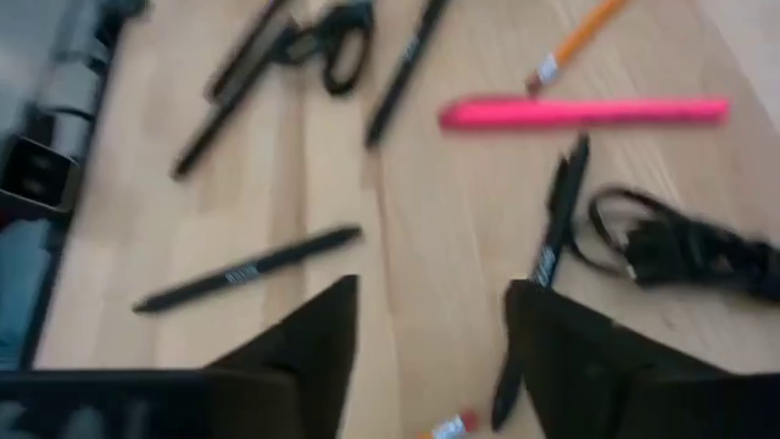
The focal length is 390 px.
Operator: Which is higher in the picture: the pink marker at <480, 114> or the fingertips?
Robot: the pink marker at <480, 114>
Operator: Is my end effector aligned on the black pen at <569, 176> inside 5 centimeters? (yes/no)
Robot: no
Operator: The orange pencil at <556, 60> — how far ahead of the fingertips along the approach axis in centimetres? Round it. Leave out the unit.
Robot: 14
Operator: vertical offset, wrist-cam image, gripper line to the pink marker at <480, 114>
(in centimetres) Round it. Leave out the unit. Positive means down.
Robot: -4
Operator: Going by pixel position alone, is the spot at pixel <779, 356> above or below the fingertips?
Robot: below
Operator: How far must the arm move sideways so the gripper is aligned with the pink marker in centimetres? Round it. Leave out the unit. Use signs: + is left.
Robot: -4
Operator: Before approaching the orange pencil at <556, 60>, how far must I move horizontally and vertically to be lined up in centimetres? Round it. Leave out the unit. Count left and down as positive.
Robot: [-8, -6]
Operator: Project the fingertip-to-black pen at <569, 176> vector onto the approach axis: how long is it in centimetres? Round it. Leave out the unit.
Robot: 9
